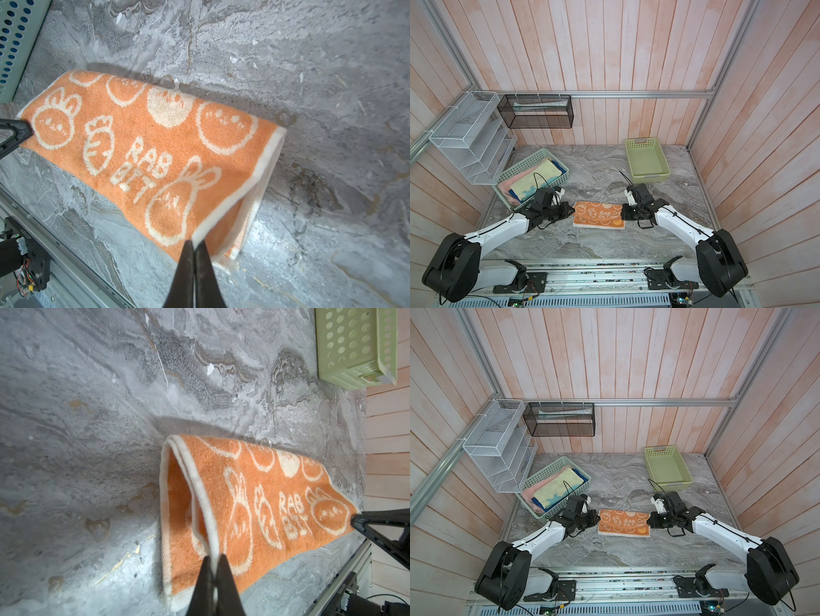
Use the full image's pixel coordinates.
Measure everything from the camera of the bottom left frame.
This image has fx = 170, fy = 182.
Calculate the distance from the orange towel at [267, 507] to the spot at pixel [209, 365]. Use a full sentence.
The distance from the orange towel at [267, 507] to the spot at pixel [209, 365] is 0.147 metres.
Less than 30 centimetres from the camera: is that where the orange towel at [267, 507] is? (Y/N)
Y.
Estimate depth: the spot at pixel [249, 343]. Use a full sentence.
The spot at pixel [249, 343] appears at a camera distance of 0.204 metres.
